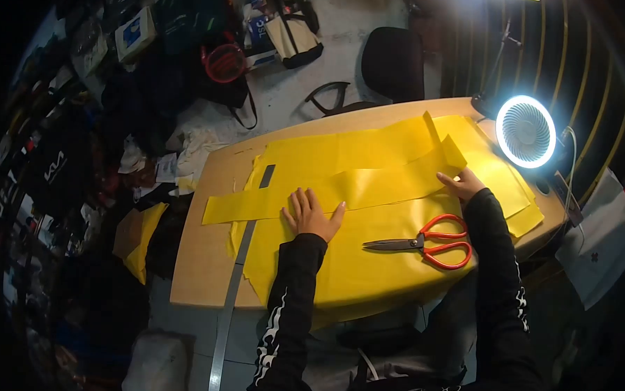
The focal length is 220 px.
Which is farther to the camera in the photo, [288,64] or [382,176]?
[288,64]

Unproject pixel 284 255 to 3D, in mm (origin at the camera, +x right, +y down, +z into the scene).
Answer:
(-55, 117, 404)

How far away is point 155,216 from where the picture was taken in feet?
3.63

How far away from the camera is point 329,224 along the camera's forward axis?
0.42 m

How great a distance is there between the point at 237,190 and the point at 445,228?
0.53m

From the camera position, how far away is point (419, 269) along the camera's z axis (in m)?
0.33

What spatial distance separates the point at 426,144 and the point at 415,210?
181 mm

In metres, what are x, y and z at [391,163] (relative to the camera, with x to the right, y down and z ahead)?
(0.188, -0.077, 0.481)

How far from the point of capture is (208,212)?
0.57m

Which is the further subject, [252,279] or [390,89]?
[390,89]

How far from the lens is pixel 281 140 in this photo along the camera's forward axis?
0.68 m

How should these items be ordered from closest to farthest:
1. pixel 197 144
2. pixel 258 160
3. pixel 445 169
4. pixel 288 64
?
1. pixel 445 169
2. pixel 258 160
3. pixel 288 64
4. pixel 197 144

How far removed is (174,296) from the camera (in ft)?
1.39

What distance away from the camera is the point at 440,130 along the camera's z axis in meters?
0.49

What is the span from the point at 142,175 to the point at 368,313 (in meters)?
1.84

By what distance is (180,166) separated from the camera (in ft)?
4.11

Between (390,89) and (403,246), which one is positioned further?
(390,89)

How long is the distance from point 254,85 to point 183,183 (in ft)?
2.73

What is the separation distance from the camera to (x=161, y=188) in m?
1.35

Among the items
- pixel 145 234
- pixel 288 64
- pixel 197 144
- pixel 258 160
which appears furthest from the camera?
pixel 197 144

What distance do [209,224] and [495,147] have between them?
32.20 inches

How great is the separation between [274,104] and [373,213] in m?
1.15

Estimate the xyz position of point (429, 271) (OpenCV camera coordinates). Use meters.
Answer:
(0.209, 0.136, 0.325)
